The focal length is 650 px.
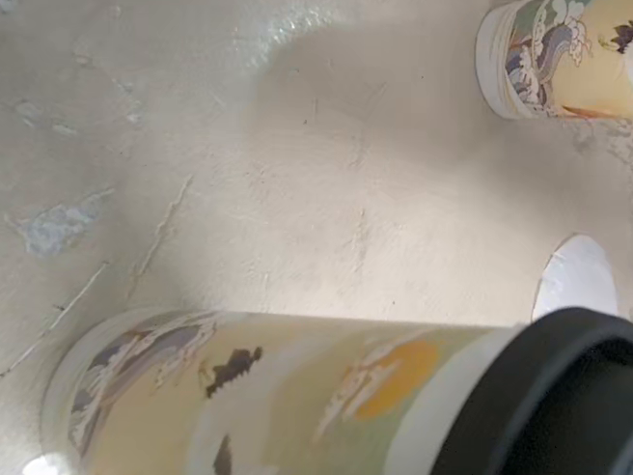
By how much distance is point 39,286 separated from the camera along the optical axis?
21.5 cm

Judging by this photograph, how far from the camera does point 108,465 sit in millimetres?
173

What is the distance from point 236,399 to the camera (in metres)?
0.135

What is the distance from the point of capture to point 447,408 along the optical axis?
0.094 m

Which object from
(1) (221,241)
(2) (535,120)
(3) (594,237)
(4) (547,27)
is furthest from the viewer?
(3) (594,237)

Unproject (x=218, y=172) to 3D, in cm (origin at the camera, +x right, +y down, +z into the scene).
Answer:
(-3.1, -2.2, 24.3)

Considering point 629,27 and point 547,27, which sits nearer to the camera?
point 629,27

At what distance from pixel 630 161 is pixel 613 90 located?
0.169 meters

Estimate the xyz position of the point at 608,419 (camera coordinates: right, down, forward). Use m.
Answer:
(0.040, 0.024, 0.084)

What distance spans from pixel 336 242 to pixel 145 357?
10.6cm

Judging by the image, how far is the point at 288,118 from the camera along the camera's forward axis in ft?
0.844

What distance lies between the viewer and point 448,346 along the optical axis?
4.21 inches

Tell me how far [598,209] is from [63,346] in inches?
12.42

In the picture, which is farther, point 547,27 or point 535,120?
point 535,120

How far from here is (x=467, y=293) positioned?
32.1 centimetres

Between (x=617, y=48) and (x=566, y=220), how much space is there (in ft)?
0.425

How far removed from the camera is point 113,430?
0.573 ft

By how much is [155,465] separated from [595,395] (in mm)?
97

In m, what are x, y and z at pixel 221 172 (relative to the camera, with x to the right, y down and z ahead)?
(-0.030, -0.022, 0.243)

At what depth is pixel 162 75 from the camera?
0.230 metres

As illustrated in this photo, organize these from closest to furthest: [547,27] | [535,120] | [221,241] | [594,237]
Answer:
[221,241]
[547,27]
[535,120]
[594,237]

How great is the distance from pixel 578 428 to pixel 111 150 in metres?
0.176

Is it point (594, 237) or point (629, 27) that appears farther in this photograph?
point (594, 237)
